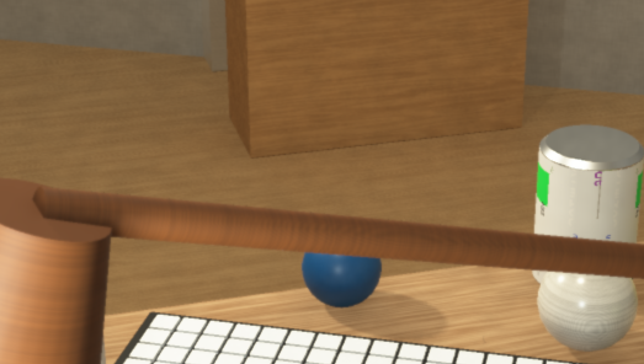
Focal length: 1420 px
Comparing the spot at (233, 289) with the ball at (340, 278), the nearer to the camera is the ball at (340, 278).
Comparing the spot at (6, 299) with the can at (589, 185), the nearer to the camera is the spot at (6, 299).
Comparing the spot at (552, 187) with the spot at (127, 296), the nearer to the camera is the spot at (552, 187).
Comparing the spot at (240, 257) with the spot at (462, 356), the nearer to the camera is the spot at (462, 356).
distance from the spot at (462, 356) to the can at (589, 185) is roughly 15.5 centimeters
The camera is separated from the spot at (584, 150) by 99.3 centimeters.
Taking depth into account, the ball at (340, 278) and the spot at (552, 187) are 16.2 centimeters apart.
The distance separating the spot at (6, 299) and the spot at (233, 289) is roughly 240.1 centimeters.
